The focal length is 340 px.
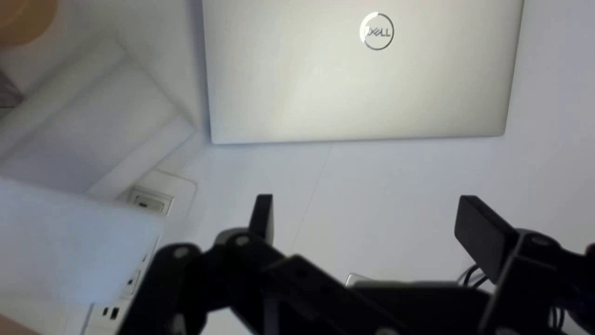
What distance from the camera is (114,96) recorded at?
32.1cm

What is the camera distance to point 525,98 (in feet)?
1.379

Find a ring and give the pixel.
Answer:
(377, 31)

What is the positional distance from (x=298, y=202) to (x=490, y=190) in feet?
0.803

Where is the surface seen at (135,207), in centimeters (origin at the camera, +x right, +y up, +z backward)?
(-14.7, -3.4, -30.7)

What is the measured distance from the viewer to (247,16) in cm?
33.3

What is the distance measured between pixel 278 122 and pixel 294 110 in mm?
21

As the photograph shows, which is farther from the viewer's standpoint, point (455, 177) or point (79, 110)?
point (455, 177)

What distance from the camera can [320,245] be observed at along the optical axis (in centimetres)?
39.1

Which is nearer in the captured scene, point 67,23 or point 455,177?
point 67,23

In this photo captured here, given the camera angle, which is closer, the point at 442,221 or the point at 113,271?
the point at 113,271

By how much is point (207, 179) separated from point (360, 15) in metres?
0.233

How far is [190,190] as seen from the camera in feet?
1.155

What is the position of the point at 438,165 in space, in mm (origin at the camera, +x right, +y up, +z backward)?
(166, 4, -408)

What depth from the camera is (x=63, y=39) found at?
31.3 centimetres

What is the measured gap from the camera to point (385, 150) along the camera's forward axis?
391 mm

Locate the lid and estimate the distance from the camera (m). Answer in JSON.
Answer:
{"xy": [297, 83], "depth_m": 0.352}

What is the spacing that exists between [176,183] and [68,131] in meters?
0.107

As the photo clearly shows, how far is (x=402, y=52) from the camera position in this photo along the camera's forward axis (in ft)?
1.208
